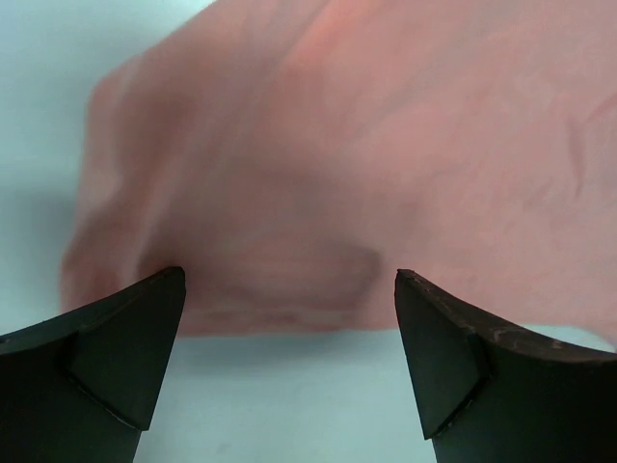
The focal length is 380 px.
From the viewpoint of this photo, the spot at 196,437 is 8.0 in away.
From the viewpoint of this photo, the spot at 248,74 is 5.1 in away.
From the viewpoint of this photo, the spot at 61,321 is 3.6 in away.
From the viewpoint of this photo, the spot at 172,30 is 4.7 in away.
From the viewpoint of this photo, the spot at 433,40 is 5.3 in away.
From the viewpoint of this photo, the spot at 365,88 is 5.4 in away.
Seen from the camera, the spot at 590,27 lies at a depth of 5.5 in.
